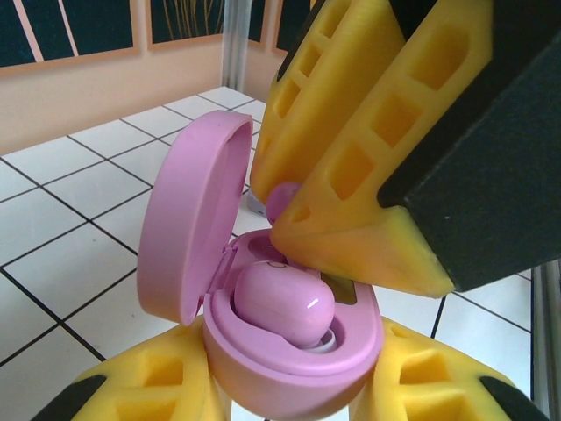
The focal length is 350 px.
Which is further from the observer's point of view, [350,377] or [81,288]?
[81,288]

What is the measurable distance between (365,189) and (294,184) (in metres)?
0.040

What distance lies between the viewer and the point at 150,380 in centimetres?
6.9

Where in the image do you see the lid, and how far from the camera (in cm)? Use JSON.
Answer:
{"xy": [188, 220], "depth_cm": 5.2}

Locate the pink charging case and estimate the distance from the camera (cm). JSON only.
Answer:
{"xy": [289, 355], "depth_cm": 6.1}

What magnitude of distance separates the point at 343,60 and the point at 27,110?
576 millimetres

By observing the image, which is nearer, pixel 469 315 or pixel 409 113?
pixel 409 113

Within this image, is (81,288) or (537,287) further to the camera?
(537,287)

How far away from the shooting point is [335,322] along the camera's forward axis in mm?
74

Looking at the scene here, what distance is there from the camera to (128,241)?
0.403 meters

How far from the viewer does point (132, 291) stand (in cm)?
35.1

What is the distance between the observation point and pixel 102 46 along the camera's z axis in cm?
55.6

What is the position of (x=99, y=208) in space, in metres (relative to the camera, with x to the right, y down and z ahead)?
(-0.228, -0.005, 0.439)

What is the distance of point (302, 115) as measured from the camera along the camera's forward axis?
9.1 cm

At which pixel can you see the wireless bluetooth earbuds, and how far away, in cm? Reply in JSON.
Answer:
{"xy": [280, 303], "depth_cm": 6.6}

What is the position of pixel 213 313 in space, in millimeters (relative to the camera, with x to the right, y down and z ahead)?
(-13, 20, 70)

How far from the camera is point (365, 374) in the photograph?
0.064 metres

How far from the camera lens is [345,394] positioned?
64mm

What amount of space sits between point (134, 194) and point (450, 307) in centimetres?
42.6

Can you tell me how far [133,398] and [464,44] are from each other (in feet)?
0.259
